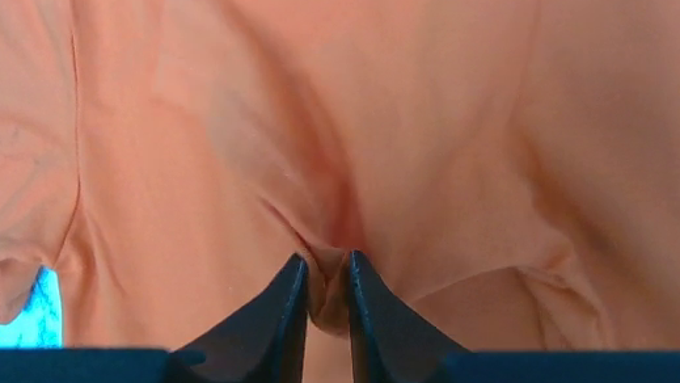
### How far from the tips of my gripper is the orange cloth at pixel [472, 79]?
2.9 inches.

